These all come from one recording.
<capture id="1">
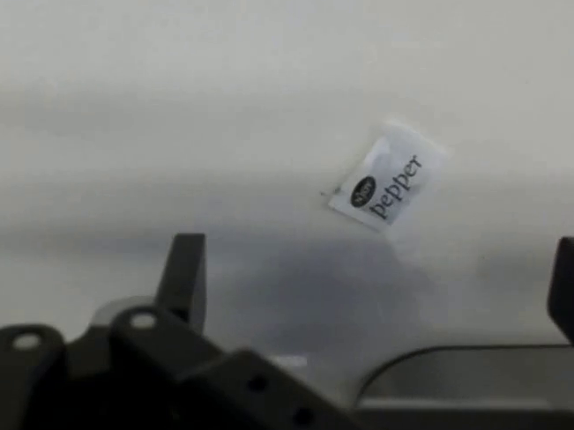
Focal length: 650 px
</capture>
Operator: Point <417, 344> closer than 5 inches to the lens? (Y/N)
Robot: N
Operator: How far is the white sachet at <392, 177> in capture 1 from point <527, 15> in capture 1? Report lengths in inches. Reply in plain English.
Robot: The distance from the white sachet at <392, 177> in capture 1 to point <527, 15> in capture 1 is 2.6 inches.
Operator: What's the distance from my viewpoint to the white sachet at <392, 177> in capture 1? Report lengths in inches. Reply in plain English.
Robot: The camera sees the white sachet at <392, 177> in capture 1 at a depth of 8.9 inches.
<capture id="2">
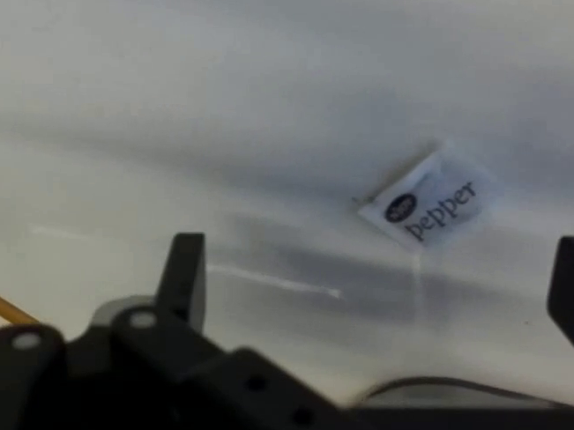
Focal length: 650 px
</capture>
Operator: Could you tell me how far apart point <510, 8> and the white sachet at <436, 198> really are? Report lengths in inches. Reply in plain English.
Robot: The real-world distance between point <510, 8> and the white sachet at <436, 198> is approximately 2.4 inches.
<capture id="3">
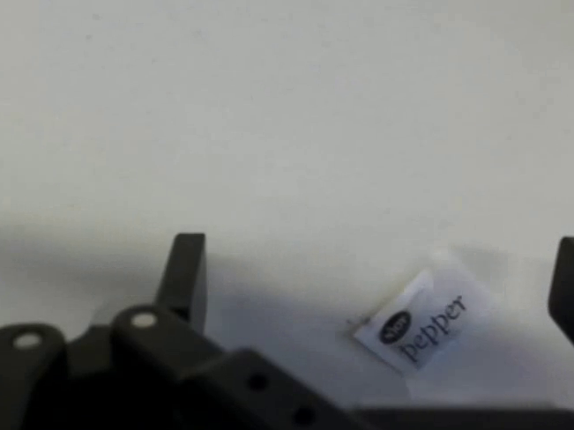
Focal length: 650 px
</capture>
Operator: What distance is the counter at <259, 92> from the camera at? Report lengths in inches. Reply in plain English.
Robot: Looking through the camera, the counter at <259, 92> is about 6.7 inches away.
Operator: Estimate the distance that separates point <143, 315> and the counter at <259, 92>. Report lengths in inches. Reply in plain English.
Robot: The counter at <259, 92> lies at a distance from point <143, 315> of about 3.1 inches.
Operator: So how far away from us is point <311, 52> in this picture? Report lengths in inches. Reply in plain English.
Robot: From the viewpoint of this photo, point <311, 52> is 6.6 inches away.
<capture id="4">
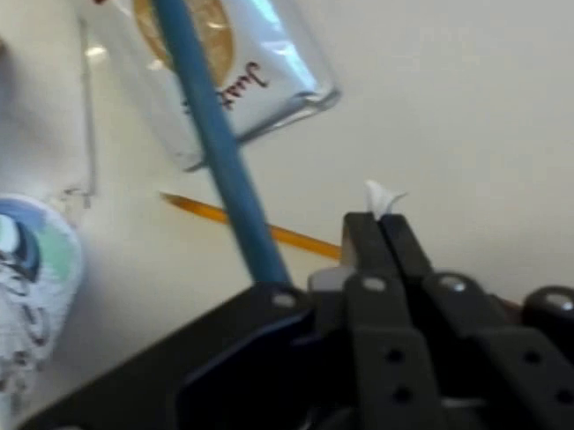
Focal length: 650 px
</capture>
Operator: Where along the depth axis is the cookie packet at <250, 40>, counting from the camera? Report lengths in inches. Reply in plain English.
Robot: The camera is separated from the cookie packet at <250, 40> by 9.5 inches.
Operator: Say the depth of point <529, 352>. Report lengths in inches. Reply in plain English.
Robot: Point <529, 352> sits 4.0 inches from the camera.
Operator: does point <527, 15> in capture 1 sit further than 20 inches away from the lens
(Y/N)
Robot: N
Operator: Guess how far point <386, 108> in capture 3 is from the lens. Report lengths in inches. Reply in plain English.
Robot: The depth of point <386, 108> in capture 3 is 6.9 inches.
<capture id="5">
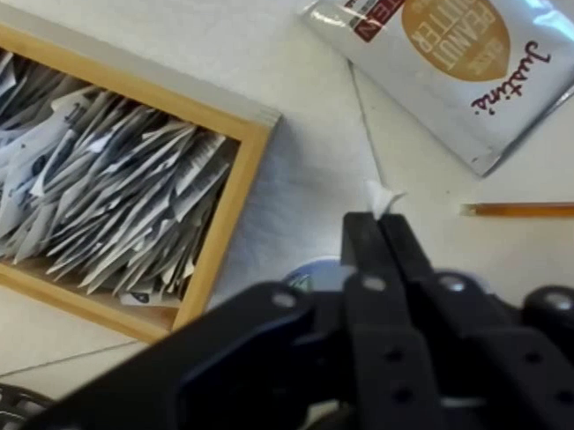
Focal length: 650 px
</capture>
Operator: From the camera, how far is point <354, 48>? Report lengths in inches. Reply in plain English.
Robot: The camera is separated from point <354, 48> by 10.1 inches.
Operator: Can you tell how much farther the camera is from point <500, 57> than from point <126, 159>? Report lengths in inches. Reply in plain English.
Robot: Measured from the camera, point <500, 57> sits behind point <126, 159> by 1.5 inches.
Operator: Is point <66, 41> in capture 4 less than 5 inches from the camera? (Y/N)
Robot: N
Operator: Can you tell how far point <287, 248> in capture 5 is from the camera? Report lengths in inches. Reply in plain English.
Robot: The depth at point <287, 248> in capture 5 is 11.2 inches.
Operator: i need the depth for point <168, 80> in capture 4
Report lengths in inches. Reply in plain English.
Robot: Point <168, 80> in capture 4 appears at a camera distance of 9.7 inches.
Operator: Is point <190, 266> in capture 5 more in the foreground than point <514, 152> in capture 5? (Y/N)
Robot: Y
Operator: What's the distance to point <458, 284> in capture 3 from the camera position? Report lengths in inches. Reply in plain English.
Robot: Along the camera's viewing axis, point <458, 284> in capture 3 is 7.8 inches out.
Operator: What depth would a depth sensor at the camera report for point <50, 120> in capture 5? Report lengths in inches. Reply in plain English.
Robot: Measured from the camera, point <50, 120> in capture 5 is 8.6 inches away.
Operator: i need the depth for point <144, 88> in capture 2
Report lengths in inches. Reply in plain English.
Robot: The camera sees point <144, 88> in capture 2 at a depth of 7.2 inches.
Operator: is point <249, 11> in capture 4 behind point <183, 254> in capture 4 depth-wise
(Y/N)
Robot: N
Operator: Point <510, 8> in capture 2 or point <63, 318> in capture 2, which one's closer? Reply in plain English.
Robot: Of the two, point <63, 318> in capture 2 and point <510, 8> in capture 2, the one nearest the camera is point <510, 8> in capture 2.
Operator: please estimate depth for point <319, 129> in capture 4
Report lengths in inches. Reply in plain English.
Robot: The camera is separated from point <319, 129> in capture 4 by 10.4 inches.
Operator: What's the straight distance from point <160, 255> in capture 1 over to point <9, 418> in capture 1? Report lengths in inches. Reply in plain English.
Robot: The vector from point <160, 255> in capture 1 to point <9, 418> in capture 1 has a length of 5.7 inches.
